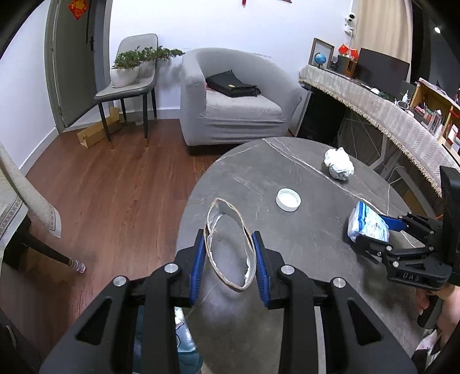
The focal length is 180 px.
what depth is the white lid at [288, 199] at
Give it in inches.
8.2 inches or so.
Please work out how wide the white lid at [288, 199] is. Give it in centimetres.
3.1 centimetres
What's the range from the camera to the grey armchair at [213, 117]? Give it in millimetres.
It's roughly 884 millimetres from the lens.
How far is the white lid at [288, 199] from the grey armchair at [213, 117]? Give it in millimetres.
Looks like 800 millimetres.
